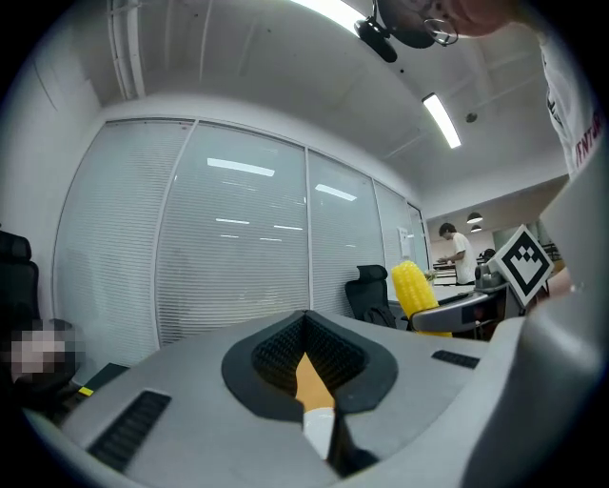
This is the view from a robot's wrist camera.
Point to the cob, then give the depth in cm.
x=412, y=291, 15.8 cm
